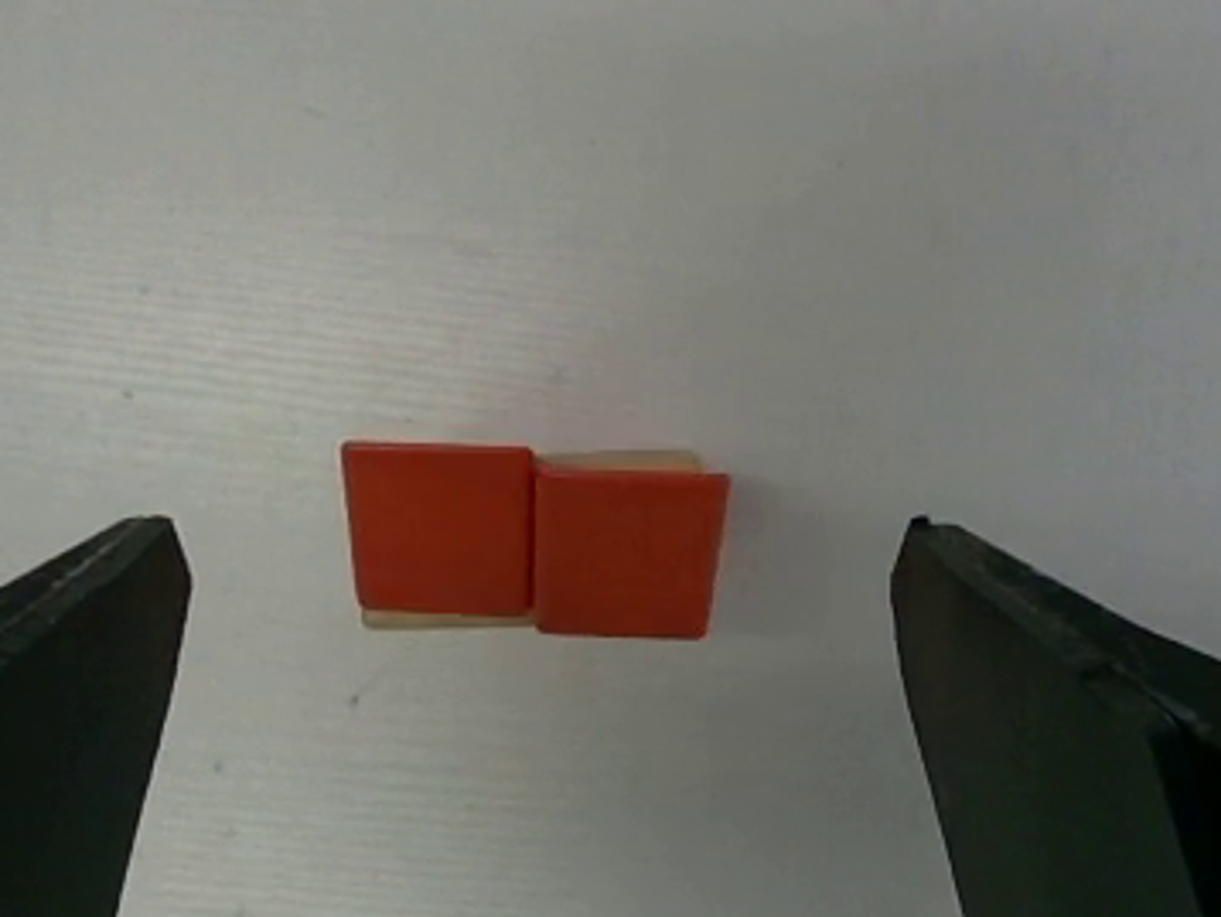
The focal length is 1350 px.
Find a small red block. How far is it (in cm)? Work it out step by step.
Position in the image: (441, 513)
Edge pixels: (352, 530), (530, 530)
Apparent span = 530 - 352 = 178 px
Physical span ≈ 2.8 cm
Distance from the camera = focal length × physical span / apparent span = 1350 × 2.8 / 178 = 21.2 cm
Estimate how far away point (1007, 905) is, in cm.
11.2
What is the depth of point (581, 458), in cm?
30.9
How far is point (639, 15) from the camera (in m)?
0.326
